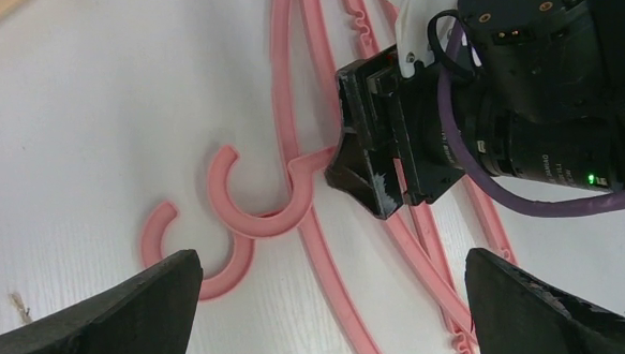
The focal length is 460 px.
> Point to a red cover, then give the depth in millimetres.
I don't see the red cover anywhere in the frame.
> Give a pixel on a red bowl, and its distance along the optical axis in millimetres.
No red bowl in view, so I can't say.
